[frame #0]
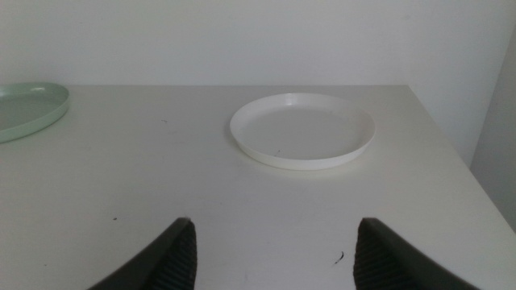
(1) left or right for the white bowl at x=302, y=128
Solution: Right.
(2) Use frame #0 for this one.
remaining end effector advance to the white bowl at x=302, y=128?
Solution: Around 36.9 centimetres.
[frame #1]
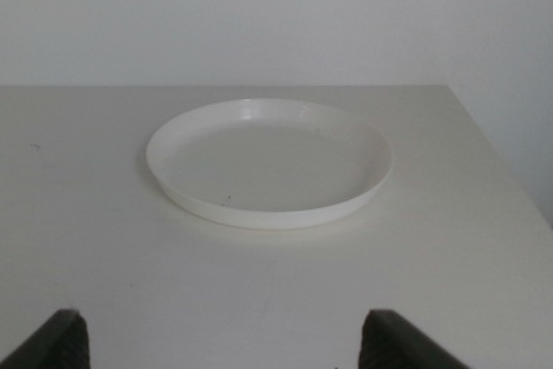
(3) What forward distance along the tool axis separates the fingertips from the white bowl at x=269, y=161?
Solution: Around 36.4 centimetres.
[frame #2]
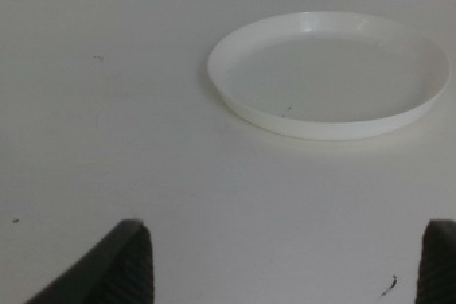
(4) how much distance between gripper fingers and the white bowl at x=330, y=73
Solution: Around 37.6 centimetres.
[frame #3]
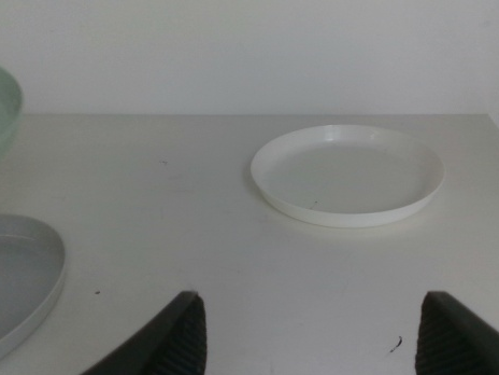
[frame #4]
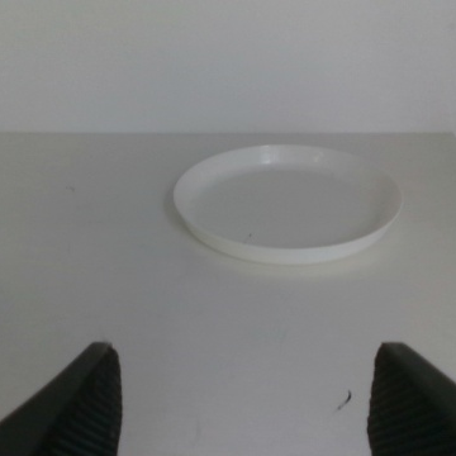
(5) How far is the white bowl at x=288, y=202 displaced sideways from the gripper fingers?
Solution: Right: 5.2 centimetres.
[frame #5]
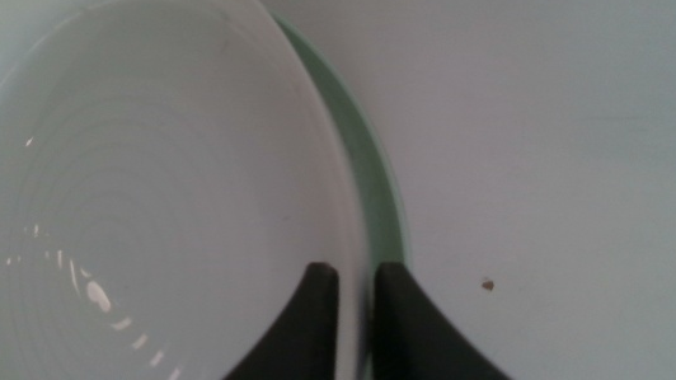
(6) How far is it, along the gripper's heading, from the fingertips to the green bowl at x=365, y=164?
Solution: Around 6.6 centimetres.
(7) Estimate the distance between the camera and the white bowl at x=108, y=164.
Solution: Around 19.2 centimetres.
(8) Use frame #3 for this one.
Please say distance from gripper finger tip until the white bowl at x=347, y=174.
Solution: Around 37.6 centimetres.
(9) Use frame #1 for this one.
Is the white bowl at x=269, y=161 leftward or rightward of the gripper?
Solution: Right.
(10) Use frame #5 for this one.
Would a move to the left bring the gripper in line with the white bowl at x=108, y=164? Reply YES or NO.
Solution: YES.
